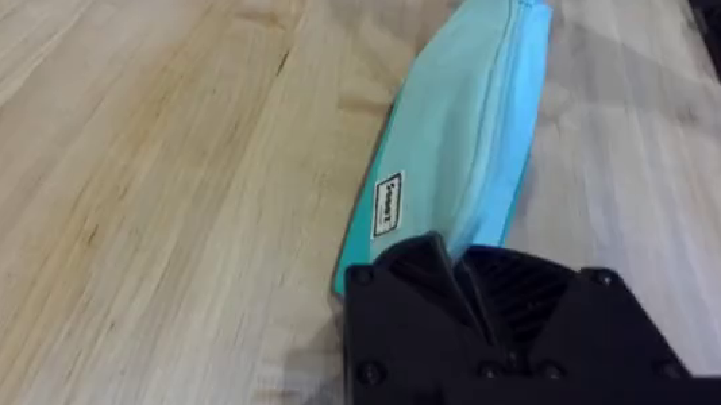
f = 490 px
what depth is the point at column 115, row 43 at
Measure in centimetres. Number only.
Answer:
31.9
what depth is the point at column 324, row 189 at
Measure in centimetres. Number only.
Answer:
29.3
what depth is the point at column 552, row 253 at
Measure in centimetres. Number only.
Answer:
30.9
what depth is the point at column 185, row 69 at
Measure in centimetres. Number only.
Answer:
32.1
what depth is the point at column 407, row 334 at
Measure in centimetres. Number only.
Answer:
12.1
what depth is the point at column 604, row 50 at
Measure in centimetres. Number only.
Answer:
45.8
